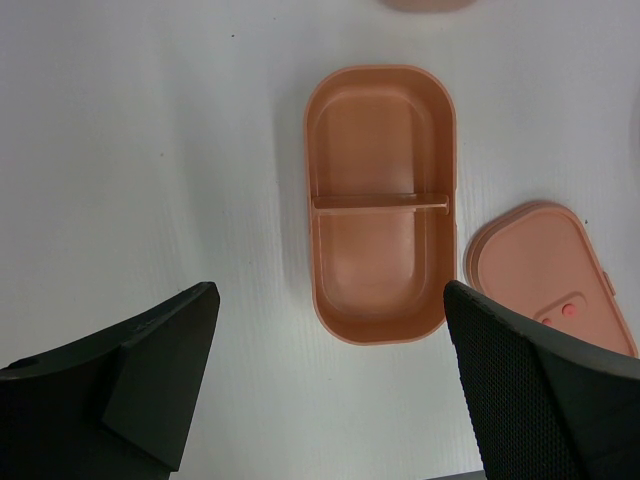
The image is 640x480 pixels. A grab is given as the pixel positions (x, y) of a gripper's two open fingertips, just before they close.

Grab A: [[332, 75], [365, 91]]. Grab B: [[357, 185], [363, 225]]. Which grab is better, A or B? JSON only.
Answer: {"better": "B", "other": "finger_hits_object"}

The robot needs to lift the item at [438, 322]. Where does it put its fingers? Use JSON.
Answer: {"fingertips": [[365, 236], [402, 171]]}

